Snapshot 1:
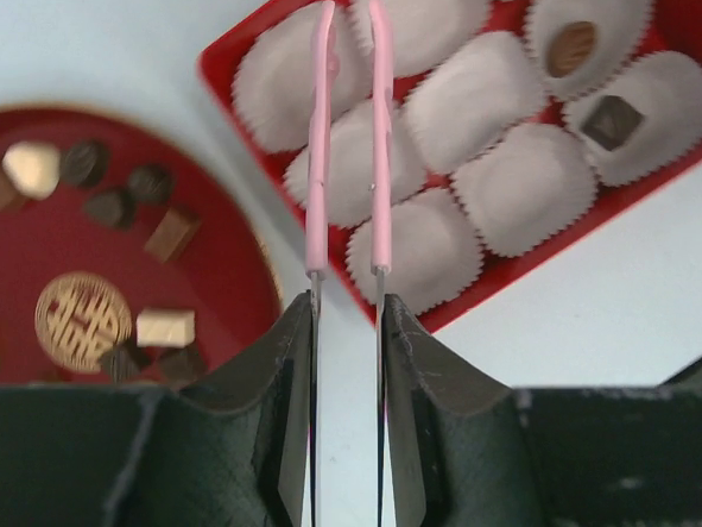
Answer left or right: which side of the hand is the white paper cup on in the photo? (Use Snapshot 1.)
right
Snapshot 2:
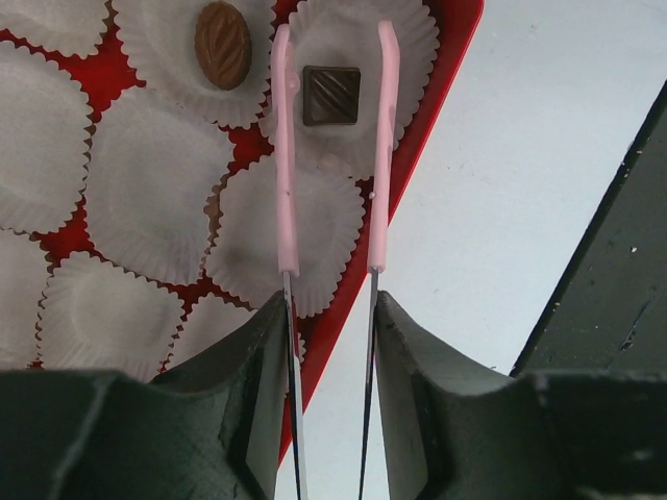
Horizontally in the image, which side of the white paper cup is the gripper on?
right
